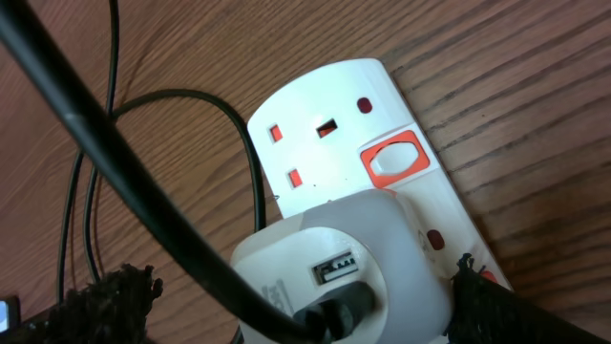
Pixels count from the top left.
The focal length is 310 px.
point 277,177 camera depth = 5.4 inches
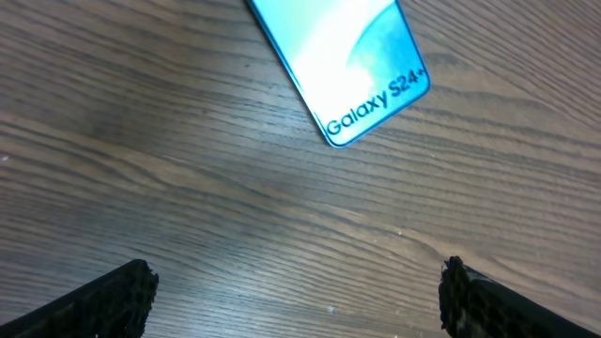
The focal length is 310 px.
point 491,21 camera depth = 8.0 inches
